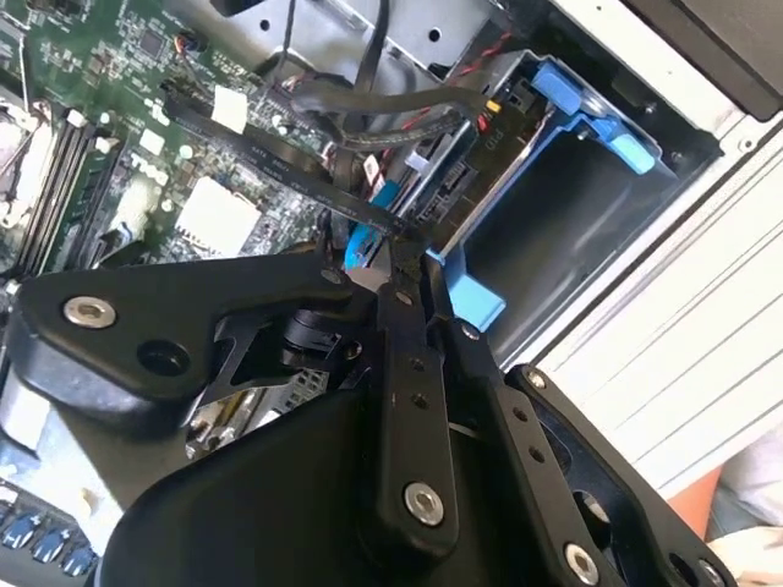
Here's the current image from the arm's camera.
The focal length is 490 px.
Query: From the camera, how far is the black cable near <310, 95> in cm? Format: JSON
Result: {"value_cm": 12.8}
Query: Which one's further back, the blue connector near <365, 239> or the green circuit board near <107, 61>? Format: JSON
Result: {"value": "green circuit board"}
